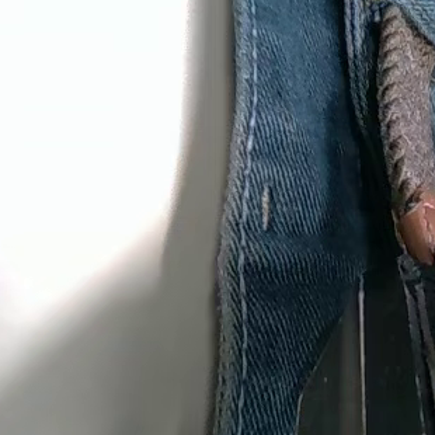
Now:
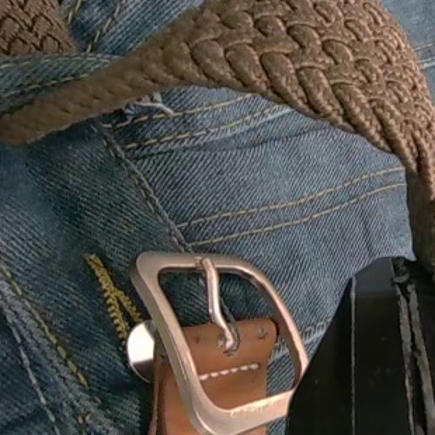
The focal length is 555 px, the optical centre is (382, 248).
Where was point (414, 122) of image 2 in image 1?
moved
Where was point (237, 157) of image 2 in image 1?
out of view
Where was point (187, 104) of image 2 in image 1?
out of view
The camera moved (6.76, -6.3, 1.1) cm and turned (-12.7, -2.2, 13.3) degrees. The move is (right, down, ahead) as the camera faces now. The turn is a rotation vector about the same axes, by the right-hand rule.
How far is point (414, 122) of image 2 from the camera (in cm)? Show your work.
Same point in image 1: it moved, so can't triangulate
Depth ≈ 7.4 cm
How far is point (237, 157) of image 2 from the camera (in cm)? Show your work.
Same point in image 1: out of view, so can't triangulate
Depth ≈ 16.0 cm
